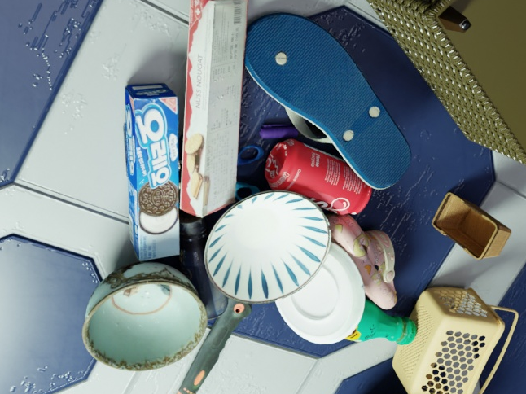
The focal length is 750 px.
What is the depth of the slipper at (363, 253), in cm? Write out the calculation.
Edge pixels: (330, 214), (390, 310)
Real size across the view ≈ 17.0 cm
Apparent size = √((390 − 330)² + (310 − 214)²) = 113 px
Depth = focal length × real size / apparent size = 750 × 17.0 / 113 = 112.8 cm
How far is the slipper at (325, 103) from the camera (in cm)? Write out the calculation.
Edge pixels: (254, 21), (405, 172)
Real size across the view ≈ 28.7 cm
Apparent size = √((405 − 254)² + (172 − 21)²) = 214 px
Depth = focal length × real size / apparent size = 750 × 28.7 / 214 = 100.6 cm
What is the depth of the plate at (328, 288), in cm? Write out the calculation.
Edge pixels: (357, 267), (294, 333)
Real size across the view ≈ 13.1 cm
Apparent size = √((357 − 294)² + (333 − 267)²) = 91 px
Depth = focal length × real size / apparent size = 750 × 13.1 / 91 = 108.0 cm
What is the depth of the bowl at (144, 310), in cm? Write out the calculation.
Edge pixels: (85, 316), (207, 316)
Real size across the view ≈ 16.4 cm
Apparent size = 207 − 85 = 122 px
Depth = focal length × real size / apparent size = 750 × 16.4 / 122 = 100.8 cm
